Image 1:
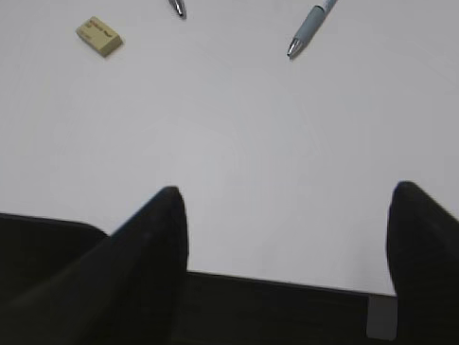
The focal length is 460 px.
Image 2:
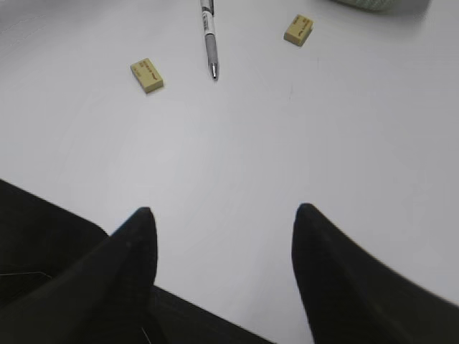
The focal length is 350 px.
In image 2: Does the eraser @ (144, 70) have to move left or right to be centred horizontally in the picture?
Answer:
right
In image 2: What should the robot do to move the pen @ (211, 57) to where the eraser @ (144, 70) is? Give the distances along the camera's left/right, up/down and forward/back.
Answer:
left 0.068 meters; down 0.019 meters; back 0.014 meters
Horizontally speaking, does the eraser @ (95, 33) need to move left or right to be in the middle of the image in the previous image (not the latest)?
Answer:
right
